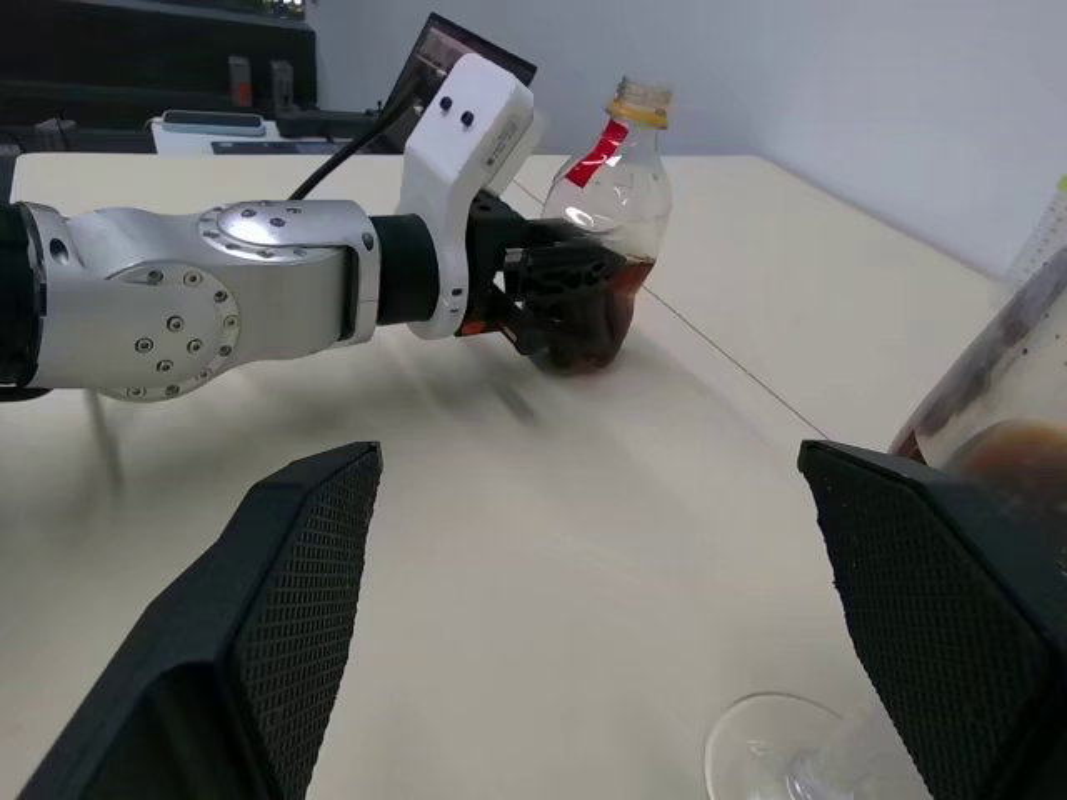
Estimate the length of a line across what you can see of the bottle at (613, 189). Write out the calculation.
True size ≈ 15.3 cm
Endpoints: (557, 371), (646, 84)
Size in pixels = √((646 − 557)² + (371 − 84)²) = 300 px
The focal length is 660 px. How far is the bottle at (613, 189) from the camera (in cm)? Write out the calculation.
Depth = focal length × true size ÷ size in pixels = 660 × 15.3 ÷ 300 = 33.7 cm
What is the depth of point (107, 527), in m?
0.240
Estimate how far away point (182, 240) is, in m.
0.232
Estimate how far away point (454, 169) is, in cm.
26.8
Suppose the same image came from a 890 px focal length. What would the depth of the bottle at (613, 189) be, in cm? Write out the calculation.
Depth = focal length × true size ÷ size in pixels = 890 × 15.3 ÷ 300 = 45.4 cm
